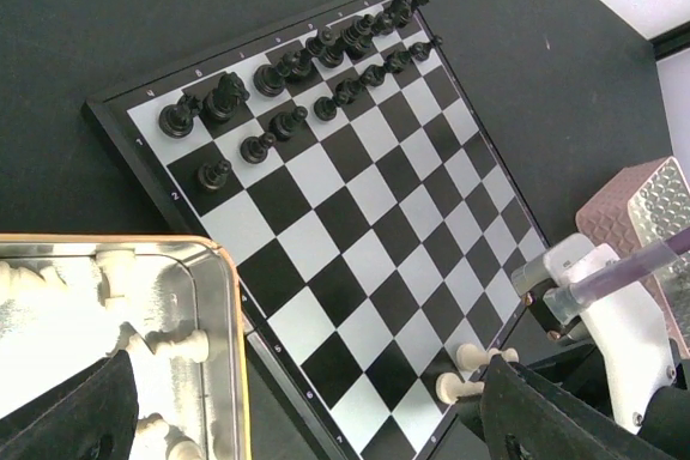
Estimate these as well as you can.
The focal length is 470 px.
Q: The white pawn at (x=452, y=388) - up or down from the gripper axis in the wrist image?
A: down
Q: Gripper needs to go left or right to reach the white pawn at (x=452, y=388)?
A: right
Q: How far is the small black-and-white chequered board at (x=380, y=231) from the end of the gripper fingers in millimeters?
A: 219
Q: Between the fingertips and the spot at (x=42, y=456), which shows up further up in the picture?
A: the fingertips
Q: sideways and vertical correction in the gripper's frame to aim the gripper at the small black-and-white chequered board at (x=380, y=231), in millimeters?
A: right by 43, down by 66
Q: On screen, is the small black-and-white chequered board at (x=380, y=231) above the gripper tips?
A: yes
